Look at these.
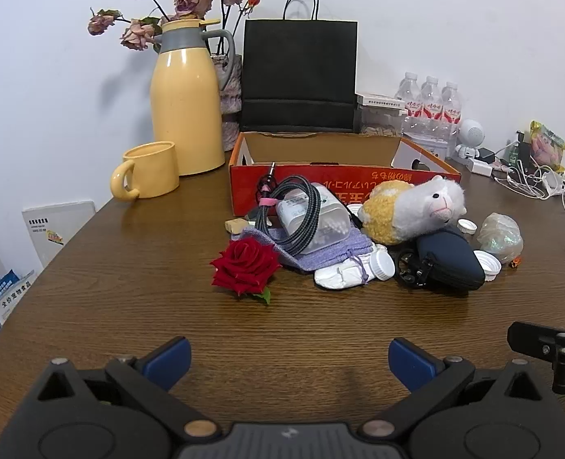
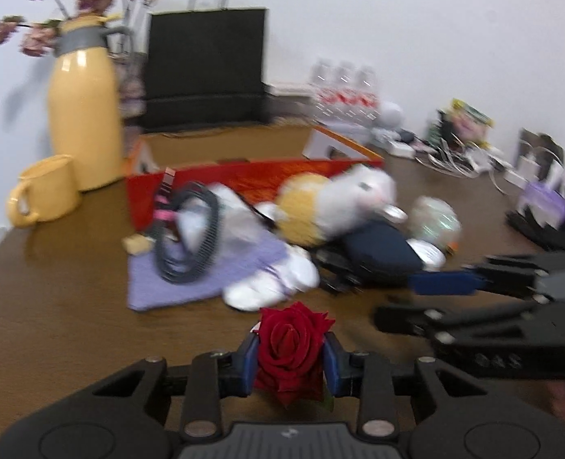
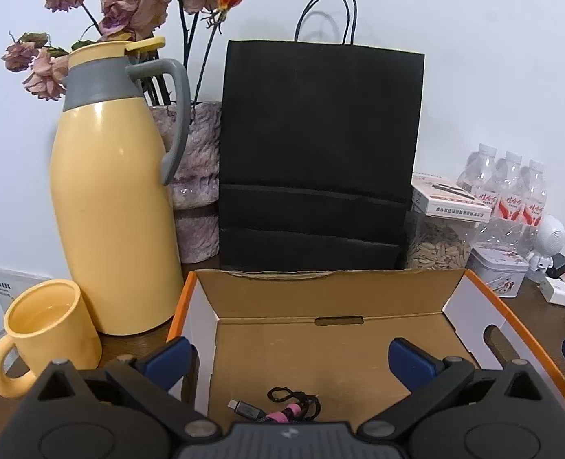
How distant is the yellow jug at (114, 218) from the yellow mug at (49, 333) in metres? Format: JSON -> {"estimate_m": 0.125}
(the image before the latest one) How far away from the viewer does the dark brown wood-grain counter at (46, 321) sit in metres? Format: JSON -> {"estimate_m": 0.200}
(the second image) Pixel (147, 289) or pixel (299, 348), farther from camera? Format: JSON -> {"estimate": "pixel (147, 289)"}
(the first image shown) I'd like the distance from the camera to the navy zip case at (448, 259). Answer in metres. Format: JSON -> {"estimate_m": 0.256}
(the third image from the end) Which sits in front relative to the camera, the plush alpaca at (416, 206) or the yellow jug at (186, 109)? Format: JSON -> {"estimate": "plush alpaca"}
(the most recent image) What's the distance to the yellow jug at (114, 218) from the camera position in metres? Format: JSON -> {"estimate_m": 0.259}
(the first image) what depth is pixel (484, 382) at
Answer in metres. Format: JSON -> {"estimate_m": 0.070}
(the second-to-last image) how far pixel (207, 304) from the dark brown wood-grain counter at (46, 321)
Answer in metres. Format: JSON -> {"estimate_m": 0.156}
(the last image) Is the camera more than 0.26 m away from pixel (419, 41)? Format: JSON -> {"estimate": true}
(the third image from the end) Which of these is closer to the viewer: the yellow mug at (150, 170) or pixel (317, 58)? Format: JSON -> {"estimate": "yellow mug at (150, 170)"}
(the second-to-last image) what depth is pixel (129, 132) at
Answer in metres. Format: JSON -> {"estimate_m": 0.582}
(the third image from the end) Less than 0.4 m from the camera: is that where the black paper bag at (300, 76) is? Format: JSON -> {"estimate": false}
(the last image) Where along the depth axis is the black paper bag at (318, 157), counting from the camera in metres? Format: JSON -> {"estimate_m": 0.381}
